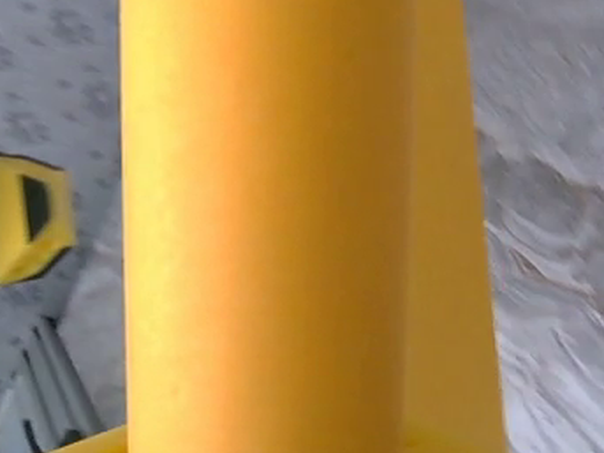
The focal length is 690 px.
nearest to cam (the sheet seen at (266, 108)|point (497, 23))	The sheet seen at (266, 108).
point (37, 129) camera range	71cm.
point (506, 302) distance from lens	31cm.
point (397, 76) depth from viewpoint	5cm.
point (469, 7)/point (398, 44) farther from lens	Point (469, 7).
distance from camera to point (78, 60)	71cm.
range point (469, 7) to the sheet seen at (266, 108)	36cm.
